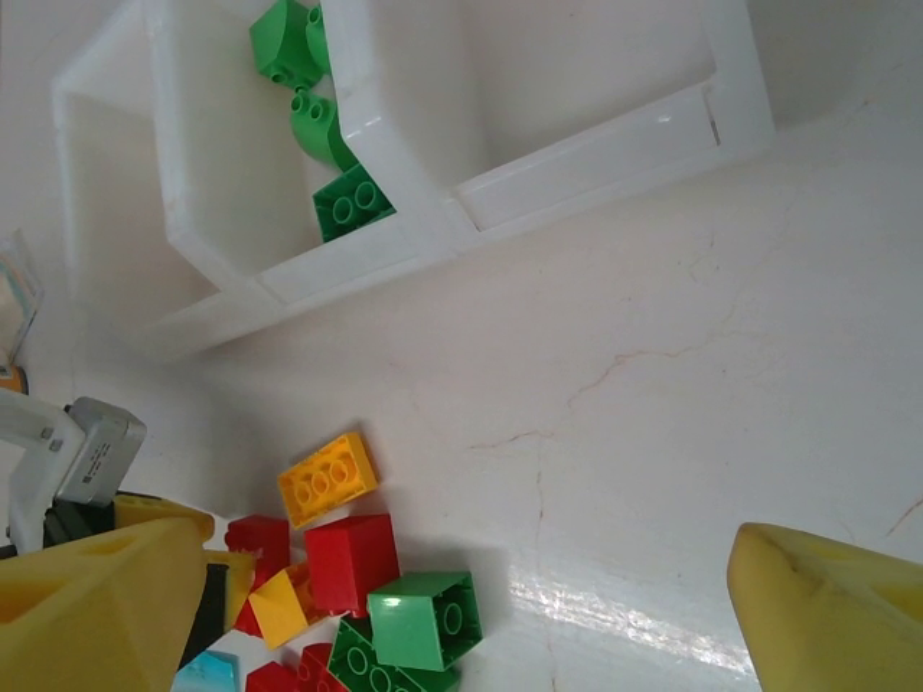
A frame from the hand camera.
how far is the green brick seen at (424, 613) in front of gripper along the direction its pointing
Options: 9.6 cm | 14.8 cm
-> 9.6 cm
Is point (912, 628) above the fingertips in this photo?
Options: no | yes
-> no
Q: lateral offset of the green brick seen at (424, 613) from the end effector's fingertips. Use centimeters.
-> 1.7 cm left
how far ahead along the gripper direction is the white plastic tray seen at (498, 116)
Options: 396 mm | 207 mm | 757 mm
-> 207 mm
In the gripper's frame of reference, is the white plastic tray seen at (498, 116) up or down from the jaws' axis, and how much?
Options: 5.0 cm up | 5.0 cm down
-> 5.0 cm up
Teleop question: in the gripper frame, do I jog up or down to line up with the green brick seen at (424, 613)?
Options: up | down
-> down
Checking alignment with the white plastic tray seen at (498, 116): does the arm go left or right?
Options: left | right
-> right
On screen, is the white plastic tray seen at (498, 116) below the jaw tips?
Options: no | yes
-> no
